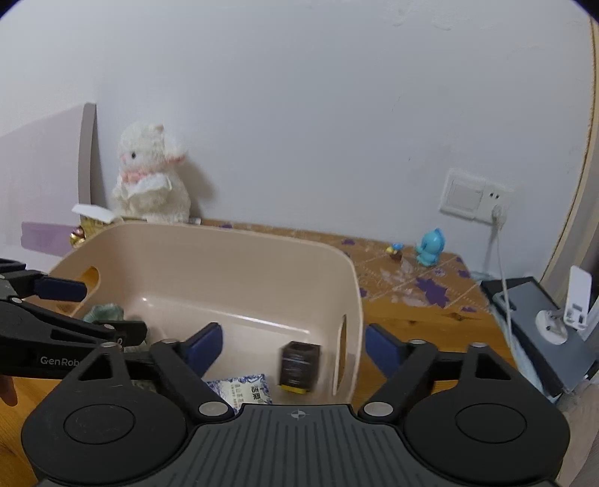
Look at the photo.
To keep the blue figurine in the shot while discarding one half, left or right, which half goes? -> left
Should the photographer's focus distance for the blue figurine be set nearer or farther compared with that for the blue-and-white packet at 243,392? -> farther
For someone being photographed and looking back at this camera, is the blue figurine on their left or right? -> left
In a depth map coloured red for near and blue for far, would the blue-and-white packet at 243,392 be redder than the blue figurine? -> yes
